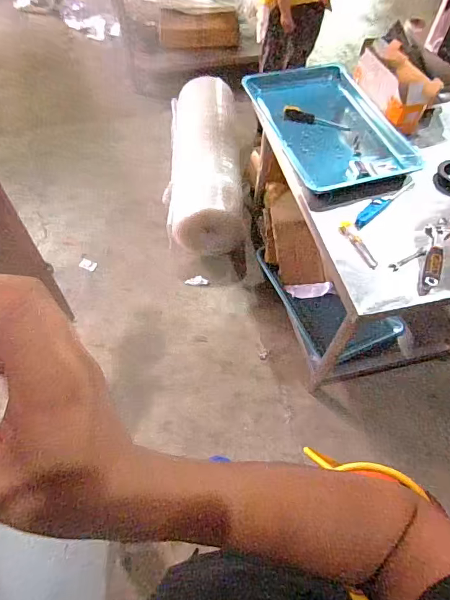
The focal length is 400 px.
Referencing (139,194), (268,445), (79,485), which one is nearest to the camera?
(79,485)

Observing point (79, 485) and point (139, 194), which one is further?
point (139, 194)

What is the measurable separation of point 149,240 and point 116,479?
5.956ft

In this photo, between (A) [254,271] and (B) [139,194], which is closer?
(A) [254,271]

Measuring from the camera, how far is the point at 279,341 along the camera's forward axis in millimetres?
1661

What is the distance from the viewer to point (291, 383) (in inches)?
60.72

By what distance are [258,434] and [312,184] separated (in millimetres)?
905

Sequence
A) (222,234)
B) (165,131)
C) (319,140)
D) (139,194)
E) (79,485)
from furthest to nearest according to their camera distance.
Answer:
(165,131)
(139,194)
(222,234)
(319,140)
(79,485)

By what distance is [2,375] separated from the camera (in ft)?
0.62

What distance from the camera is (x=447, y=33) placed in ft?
5.78

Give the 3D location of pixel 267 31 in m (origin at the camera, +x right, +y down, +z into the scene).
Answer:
(0.190, -1.197, 1.769)

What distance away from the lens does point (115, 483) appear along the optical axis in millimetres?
212

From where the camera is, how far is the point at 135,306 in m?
1.80

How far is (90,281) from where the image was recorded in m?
1.82

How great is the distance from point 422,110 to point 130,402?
4.720ft

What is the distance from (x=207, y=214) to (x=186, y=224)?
0.10 metres

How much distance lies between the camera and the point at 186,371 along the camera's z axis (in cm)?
164.8

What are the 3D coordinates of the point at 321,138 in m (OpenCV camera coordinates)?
(0.313, -0.524, 1.285)

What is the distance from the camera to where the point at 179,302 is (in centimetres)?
182.3

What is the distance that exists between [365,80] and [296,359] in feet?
3.36

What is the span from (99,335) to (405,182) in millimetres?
1292

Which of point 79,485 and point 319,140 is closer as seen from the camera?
point 79,485

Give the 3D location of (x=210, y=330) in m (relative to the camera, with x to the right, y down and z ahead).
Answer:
(-0.064, 0.132, 1.755)
